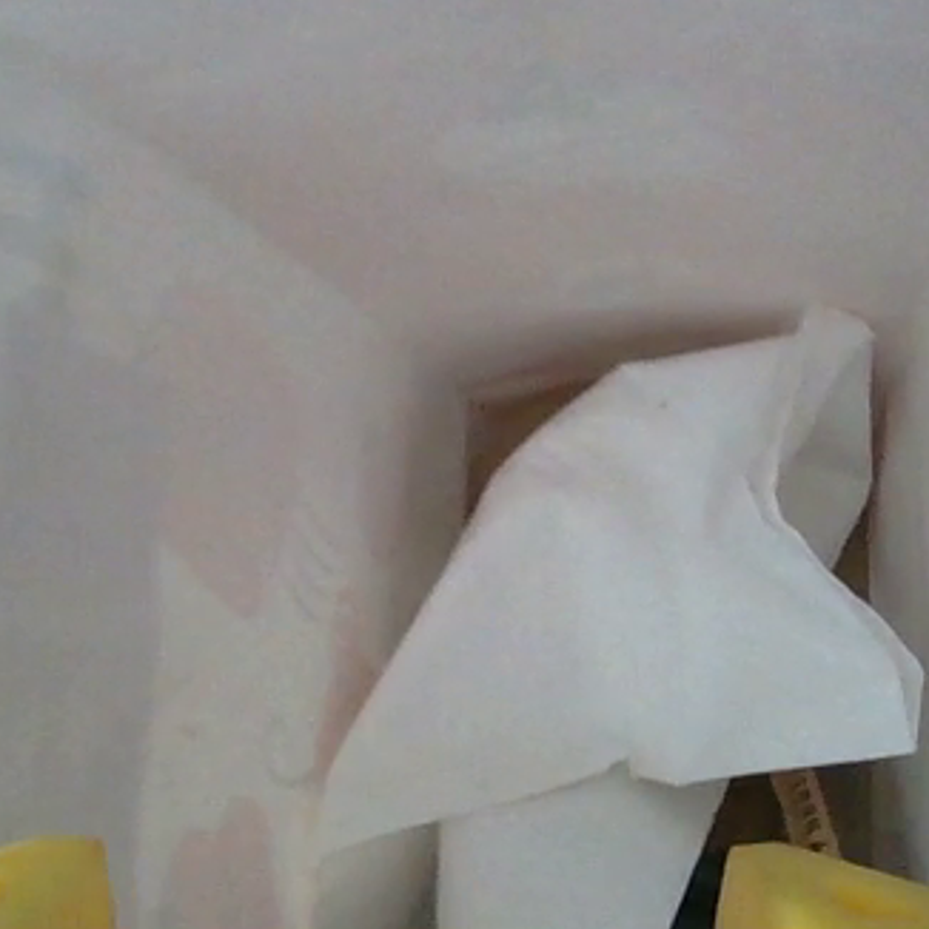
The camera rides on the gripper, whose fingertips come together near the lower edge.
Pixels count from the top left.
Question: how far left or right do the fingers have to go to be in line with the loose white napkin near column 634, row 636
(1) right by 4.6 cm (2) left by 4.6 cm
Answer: (1)

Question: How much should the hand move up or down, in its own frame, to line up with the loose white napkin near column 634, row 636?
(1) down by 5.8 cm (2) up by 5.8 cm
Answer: (1)

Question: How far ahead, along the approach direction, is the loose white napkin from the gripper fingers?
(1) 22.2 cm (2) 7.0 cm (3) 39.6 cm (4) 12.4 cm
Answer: (4)

